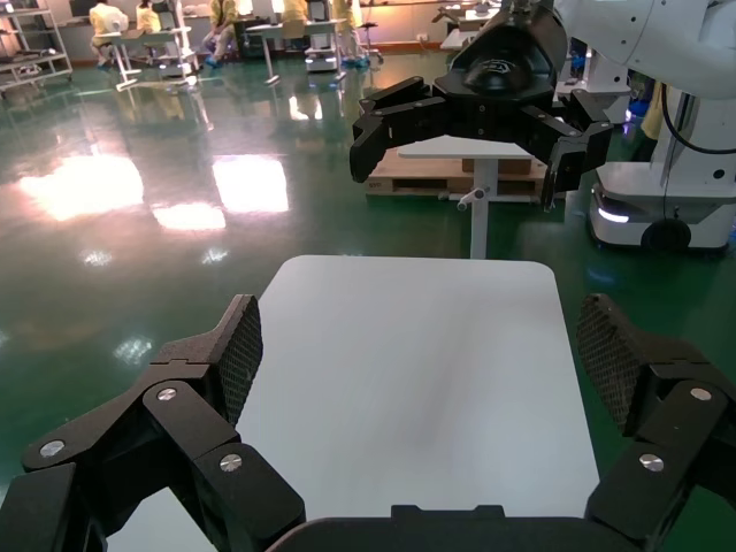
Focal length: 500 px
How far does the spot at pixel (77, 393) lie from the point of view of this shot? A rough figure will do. 1.75 m
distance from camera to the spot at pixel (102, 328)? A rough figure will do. 2.05 m
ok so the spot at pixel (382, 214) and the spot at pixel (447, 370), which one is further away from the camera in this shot the spot at pixel (382, 214)
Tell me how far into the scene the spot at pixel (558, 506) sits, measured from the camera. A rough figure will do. 0.54 m
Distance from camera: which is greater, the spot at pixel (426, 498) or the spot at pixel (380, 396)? the spot at pixel (380, 396)
